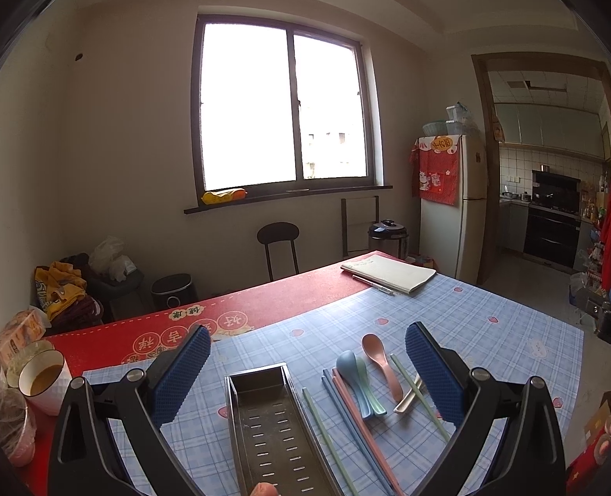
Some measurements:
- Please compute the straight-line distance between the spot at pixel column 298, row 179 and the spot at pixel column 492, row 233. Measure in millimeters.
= 1913
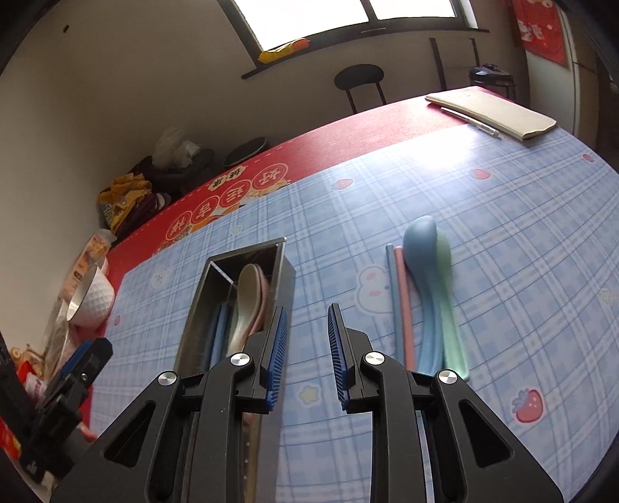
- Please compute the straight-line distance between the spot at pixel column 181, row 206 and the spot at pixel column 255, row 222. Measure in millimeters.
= 300
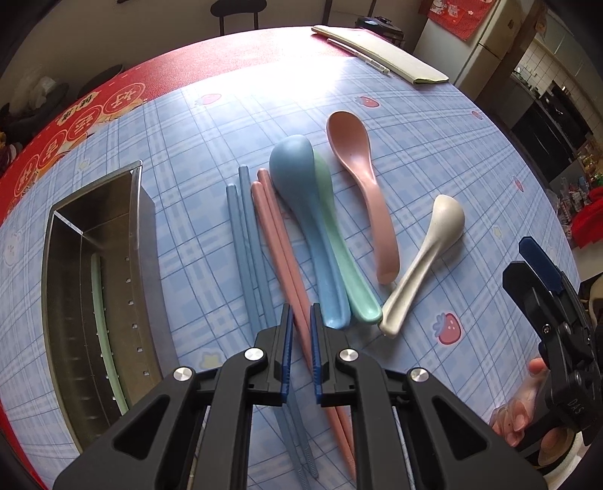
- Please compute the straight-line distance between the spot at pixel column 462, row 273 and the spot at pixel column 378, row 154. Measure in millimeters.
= 129
